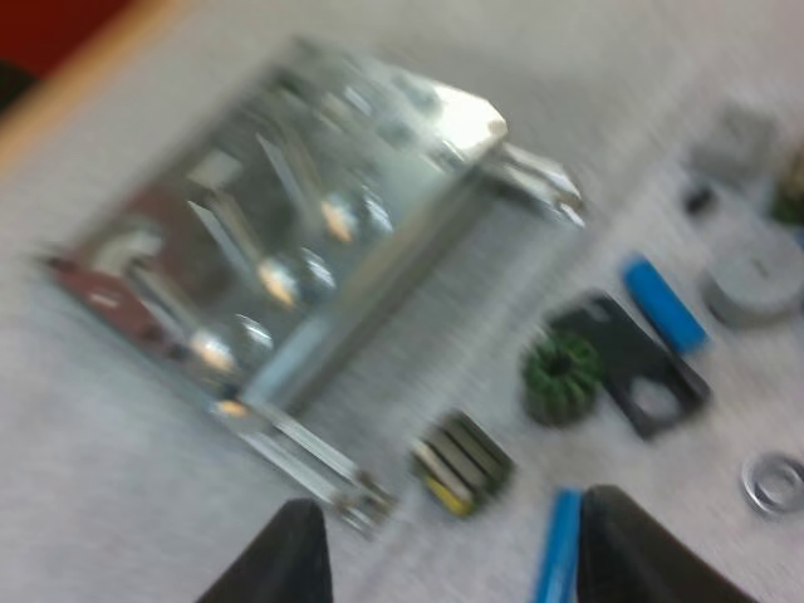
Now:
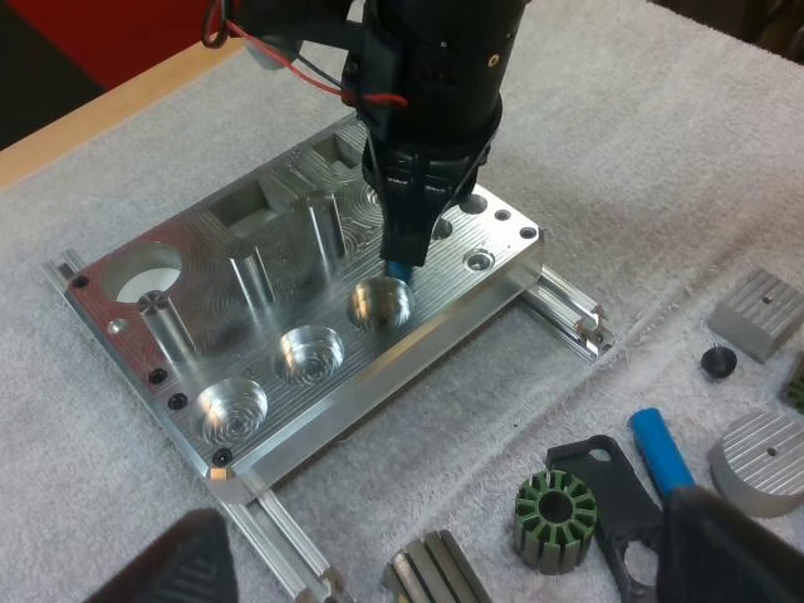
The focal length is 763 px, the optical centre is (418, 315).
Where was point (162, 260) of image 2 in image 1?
[137, 228]
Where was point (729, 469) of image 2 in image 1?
[722, 294]
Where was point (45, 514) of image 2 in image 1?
[78, 486]
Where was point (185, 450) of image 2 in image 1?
[194, 395]
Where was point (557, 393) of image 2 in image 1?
[543, 264]
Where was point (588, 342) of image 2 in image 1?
[566, 208]
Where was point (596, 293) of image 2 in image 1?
[567, 162]
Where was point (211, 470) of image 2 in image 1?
[222, 406]
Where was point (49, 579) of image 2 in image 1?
[95, 544]
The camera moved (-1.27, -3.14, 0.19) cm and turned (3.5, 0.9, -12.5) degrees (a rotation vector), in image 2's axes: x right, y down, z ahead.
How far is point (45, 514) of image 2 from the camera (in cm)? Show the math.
Same point in image 1: (78, 486)
Lens distortion: small
With the camera's turn undone = (78, 486) rotated by (-3.5, -0.9, 12.5) degrees = (24, 456)
Parallax in y = 456 - 514 = -58 px
Pixels from centre = 456 - 315 = 141 px
Depth = (focal length * move down - pixels from centre * move ahead) / parallax = (763 * (-3.14) - 141 * 0.19) / (-58) = (-2395.82 - 26.79) / (-58) = -2422.61 / (-58) = 41.8 cm
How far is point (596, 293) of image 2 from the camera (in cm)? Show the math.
Same point in image 1: (567, 162)
Lens distortion: small
With the camera's turn undone = (567, 162) rotated by (-3.5, -0.9, 12.5) degrees = (578, 244)
Parallax in y = 244 - 293 = -49 px
Pixels from centre = 244 - 315 = -71 px
Depth = (focal length * move down - pixels from centre * move ahead) / parallax = (763 * (-3.14) - (-71) * 0.19) / (-49) = (-2395.82 - (-13.49)) / (-49) = -2382.33 / (-49) = 48.6 cm
